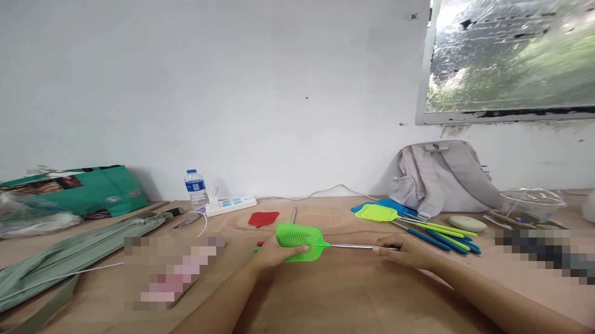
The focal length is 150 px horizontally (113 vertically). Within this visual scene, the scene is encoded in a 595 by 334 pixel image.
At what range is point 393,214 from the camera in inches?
19.91

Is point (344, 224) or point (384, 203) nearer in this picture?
point (344, 224)

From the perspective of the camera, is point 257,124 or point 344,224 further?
point 257,124

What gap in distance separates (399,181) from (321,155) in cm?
34.4

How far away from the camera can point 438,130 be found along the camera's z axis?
0.665 metres

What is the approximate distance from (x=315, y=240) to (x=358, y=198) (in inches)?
17.33

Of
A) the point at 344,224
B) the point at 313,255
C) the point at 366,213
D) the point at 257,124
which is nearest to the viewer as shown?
the point at 313,255

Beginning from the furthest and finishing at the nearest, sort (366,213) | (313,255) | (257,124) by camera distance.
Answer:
(257,124), (366,213), (313,255)

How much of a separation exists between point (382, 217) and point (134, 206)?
3.492ft

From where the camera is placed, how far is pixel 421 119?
0.691 metres

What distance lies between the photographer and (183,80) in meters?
0.612

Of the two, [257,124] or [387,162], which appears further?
[387,162]

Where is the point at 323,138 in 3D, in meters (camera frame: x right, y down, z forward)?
(0.097, -0.177, 0.661)

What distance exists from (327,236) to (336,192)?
32.6 cm

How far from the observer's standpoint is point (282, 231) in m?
0.315

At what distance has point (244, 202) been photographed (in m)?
0.660

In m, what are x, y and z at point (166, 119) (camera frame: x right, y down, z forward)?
(-0.594, -0.286, 0.652)

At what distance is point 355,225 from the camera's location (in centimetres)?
47.8

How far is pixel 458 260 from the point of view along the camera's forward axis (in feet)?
1.088

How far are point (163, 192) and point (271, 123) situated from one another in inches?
28.89

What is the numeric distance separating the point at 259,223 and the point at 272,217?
53mm

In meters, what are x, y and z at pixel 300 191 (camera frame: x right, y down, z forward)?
(-0.008, 0.149, 0.725)

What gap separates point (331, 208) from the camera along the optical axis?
0.608 metres
